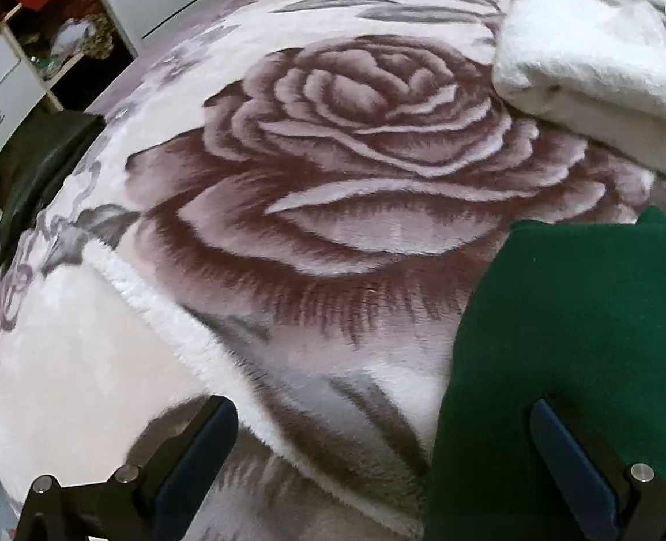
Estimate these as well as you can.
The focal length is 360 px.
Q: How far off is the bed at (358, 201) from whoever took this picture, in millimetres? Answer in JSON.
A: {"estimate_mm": 270}
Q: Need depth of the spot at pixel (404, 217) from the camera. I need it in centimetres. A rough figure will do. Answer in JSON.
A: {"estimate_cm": 26}
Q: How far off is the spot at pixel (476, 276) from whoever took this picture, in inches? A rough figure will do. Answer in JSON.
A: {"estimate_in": 9}
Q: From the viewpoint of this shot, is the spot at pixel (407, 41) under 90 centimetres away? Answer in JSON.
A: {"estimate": true}
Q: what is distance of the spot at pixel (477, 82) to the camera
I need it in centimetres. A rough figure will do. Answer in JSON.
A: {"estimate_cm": 33}
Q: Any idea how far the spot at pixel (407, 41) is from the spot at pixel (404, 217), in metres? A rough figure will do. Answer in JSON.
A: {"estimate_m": 0.29}
